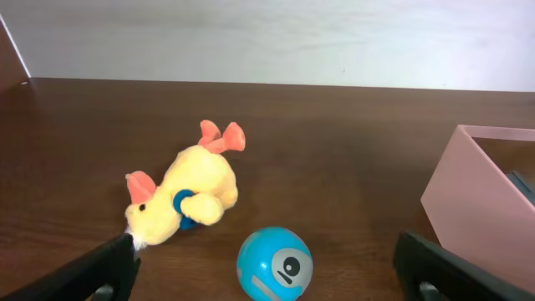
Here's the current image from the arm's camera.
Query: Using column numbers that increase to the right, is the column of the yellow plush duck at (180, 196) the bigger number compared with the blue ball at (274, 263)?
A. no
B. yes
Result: A
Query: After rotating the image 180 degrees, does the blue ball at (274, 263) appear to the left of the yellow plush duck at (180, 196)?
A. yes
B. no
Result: A
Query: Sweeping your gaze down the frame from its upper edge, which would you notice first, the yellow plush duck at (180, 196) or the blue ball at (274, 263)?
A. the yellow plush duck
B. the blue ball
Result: A
